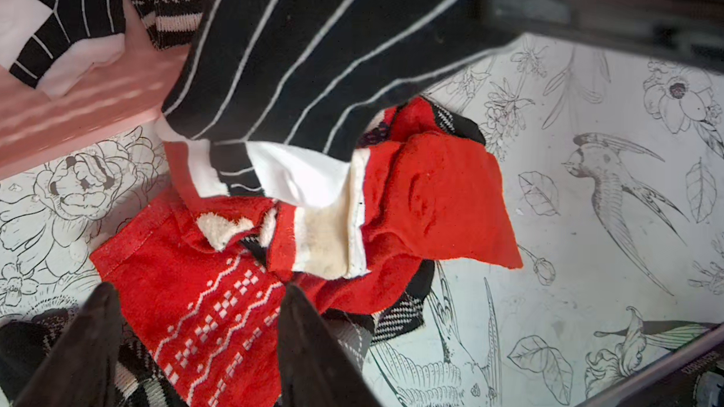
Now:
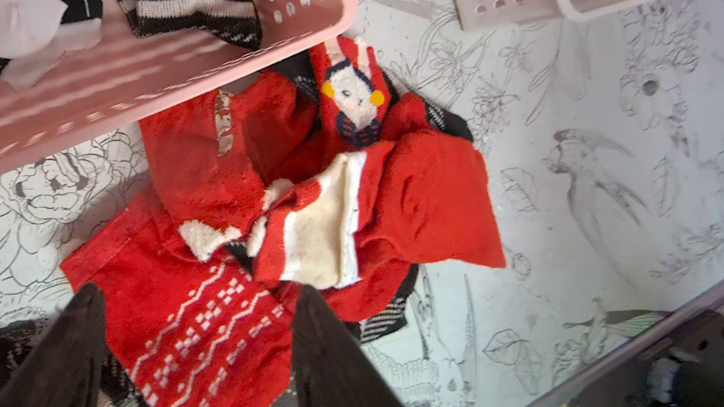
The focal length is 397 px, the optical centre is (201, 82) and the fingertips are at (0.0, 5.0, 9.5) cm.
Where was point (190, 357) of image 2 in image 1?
[209, 341]
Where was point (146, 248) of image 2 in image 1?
[167, 241]
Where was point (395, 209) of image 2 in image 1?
[402, 205]
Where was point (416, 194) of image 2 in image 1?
[423, 192]
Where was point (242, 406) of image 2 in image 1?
[257, 388]
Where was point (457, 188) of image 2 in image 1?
[467, 187]
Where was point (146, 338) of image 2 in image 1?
[167, 323]
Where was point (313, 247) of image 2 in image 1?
[322, 238]
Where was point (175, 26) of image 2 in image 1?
[190, 39]
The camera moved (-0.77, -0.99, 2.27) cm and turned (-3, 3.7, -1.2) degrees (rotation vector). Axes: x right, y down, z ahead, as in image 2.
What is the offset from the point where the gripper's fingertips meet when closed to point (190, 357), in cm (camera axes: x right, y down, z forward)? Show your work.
Match in image 1: (209, 341)
Lens distortion: small
Without the rotation = (209, 341) rotated by (3, -3.7, 1.2) degrees = (178, 312)
Shift in y = 312 - 357 = -45 px
Pixels from centre = 312 - 82 = 230 px
Depth = (focal length * move down - pixels from centre * move ahead) / shift = (397 * (-0.99) - 230 * 2.27) / (-45) = (-393.03 - 522.1) / (-45) = -915.13 / (-45) = 20.3 cm
Right of the camera: about -0.5 cm
Down from the camera: about 13.2 cm
Offset = (right, down, depth) - fingertips = (-0.5, 13.2, 20.3) - (0.0, 5.0, 9.5) = (-0.5, 8.2, 10.8) cm
Would the fingertips close on that exact spot? no
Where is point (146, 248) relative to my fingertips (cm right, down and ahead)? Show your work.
Match in image 1: (167, 241)
Lens distortion: small
Without the rotation = (167, 241) rotated by (3, -3.7, 1.2) degrees = (139, 217)
Shift in y = 217 - 248 = -31 px
Pixels from centre = 217 - 82 = 135 px
Depth = (focal length * move down - pixels from centre * move ahead) / shift = (397 * (-0.99) - 135 * 2.27) / (-31) = (-393.03 - 306.45) / (-31) = -699.48 / (-31) = 22.6 cm
Right of the camera: about -3.1 cm
Down from the camera: about 8.8 cm
Offset = (right, down, depth) - fingertips = (-3.1, 8.8, 22.6) - (0.0, 5.0, 9.5) = (-3.1, 3.8, 13.1) cm
Would the fingertips close on that exact spot? no
